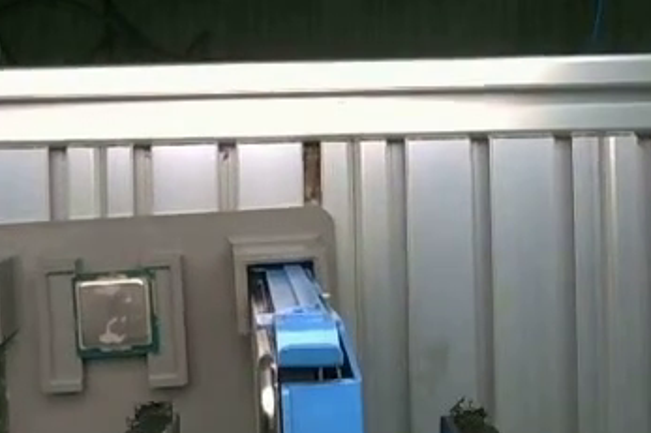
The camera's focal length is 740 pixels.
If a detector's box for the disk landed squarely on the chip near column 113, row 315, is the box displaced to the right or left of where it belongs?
left
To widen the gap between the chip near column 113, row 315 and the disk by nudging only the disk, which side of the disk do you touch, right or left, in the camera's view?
left
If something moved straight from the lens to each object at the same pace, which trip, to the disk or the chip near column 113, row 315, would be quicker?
the disk
